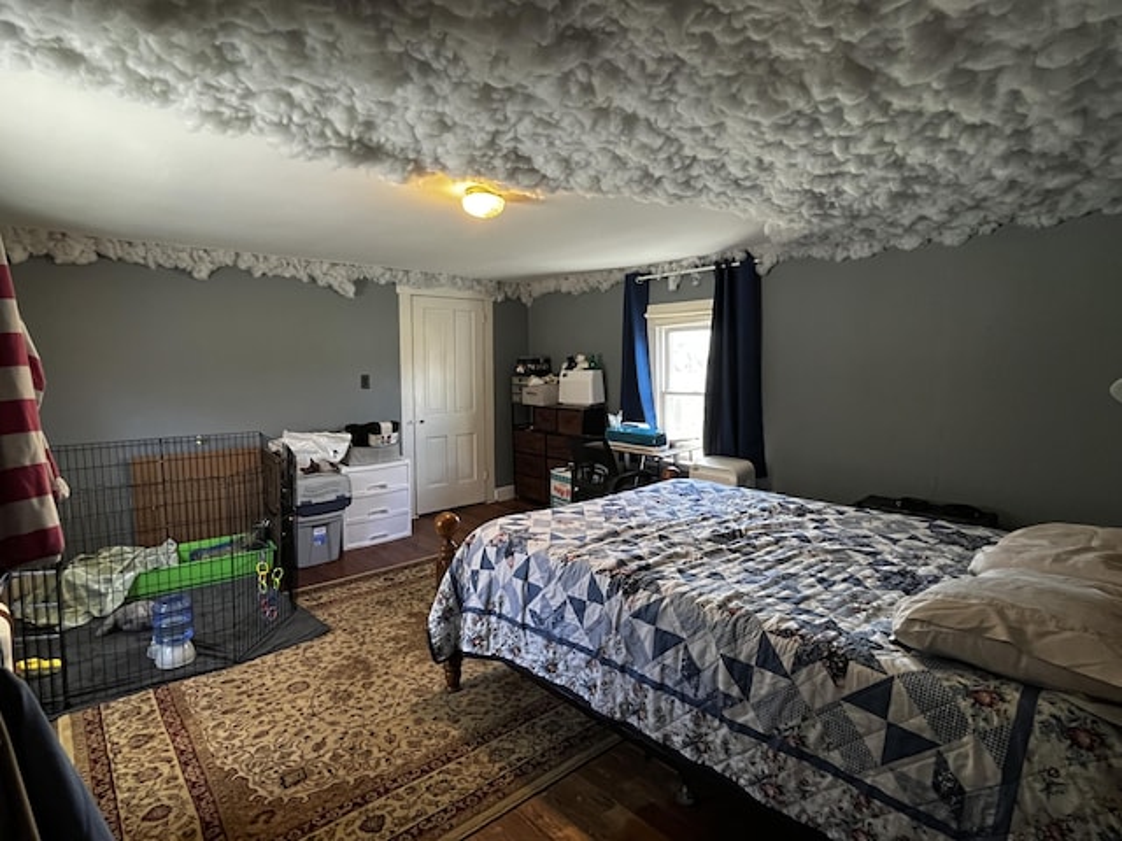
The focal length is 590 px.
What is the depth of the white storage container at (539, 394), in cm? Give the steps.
Edges: (521, 398), (558, 392)
Actual span ≈ 35.8 cm
Apparent span = √((558 - 521)² + (398 - 392)²) = 37 px
Depth = focal length × actual span / apparent span = 590 × 35.8 / 37 = 570.9 cm
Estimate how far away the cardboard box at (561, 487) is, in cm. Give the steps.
Edges: (558, 466), (559, 507)
Actual span ≈ 35.5 cm
Apparent span = √((559 - 558)² + (507 - 466)²) = 41 px
Depth = focal length × actual span / apparent span = 590 × 35.5 / 41 = 510.9 cm
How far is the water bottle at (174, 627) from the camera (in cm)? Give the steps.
Edges: (167, 595), (172, 670)
Actual span ≈ 36.3 cm
Apparent span = √((172 - 167)² + (670 - 595)²) = 75 px
Depth = focal length × actual span / apparent span = 590 × 36.3 / 75 = 285.6 cm
